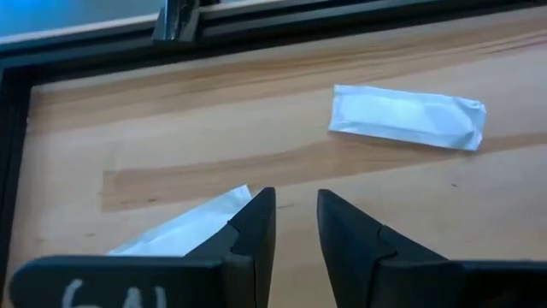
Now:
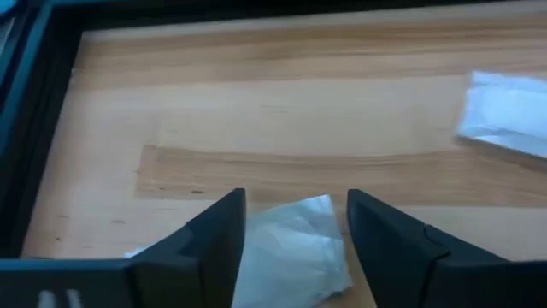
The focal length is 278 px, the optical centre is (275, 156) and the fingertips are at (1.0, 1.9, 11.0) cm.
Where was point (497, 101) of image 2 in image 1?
[352, 104]
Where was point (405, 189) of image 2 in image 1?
[300, 172]
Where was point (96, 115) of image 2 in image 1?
[57, 154]
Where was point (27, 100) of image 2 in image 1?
out of view
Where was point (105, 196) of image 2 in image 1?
[76, 217]
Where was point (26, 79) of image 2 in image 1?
out of view
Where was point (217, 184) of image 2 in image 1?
[167, 191]
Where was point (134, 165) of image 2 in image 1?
[97, 189]
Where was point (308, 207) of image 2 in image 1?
[234, 196]
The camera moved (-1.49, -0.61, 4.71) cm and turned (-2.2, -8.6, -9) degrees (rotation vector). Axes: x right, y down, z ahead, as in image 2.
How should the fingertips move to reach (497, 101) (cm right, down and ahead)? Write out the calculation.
Same point in image 1: (352, 104)
Lens distortion: small
With the camera's turn undone = (352, 104) rotated by (2.2, 8.6, 9) degrees = (409, 107)
Shift in x = 409 - 497 = -88 px
Pixels from centre = 409 - 275 = 134 px
Depth = (focal length * move right - pixels from centre * move ahead) / shift = (278 * (-1.49) - 134 * 4.71) / (-88) = (-414.22 - 631.14) / (-88) = -1045.36 / (-88) = 11.9 cm
Right of the camera ≈ 9.7 cm
Down from the camera ≈ -2.4 cm
Offset = (right, down, depth) - fingertips = (9.7, -2.4, 11.9) - (1.0, 1.9, 11.0) = (8.7, -4.3, 0.9) cm
If I closed now, would that point be between the fingertips? no
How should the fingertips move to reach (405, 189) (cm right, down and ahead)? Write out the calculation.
Same point in image 1: (300, 172)
Lens distortion: small
With the camera's turn undone = (300, 172) rotated by (2.2, 8.6, 9) degrees = (341, 169)
Shift in x = 341 - 405 = -64 px
Pixels from centre = 341 - 275 = 66 px
Depth = (focal length * move right - pixels from centre * move ahead) / shift = (278 * (-1.49) - 66 * 4.71) / (-64) = (-414.22 - 310.86) / (-64) = -725.08 / (-64) = 11.3 cm
Right of the camera = (x - centre x) * depth / focal length = (405 - 275) * 11.3 / 278 = 5.3 cm
Down from the camera = (y - centre y) * depth / focal length = (189 - 156) * 11.3 / 278 = 1.3 cm
Offset = (right, down, depth) - fingertips = (5.3, 1.3, 11.3) - (1.0, 1.9, 11.0) = (4.3, -0.6, 0.3) cm
If I closed now, would that point be between the fingertips? maybe
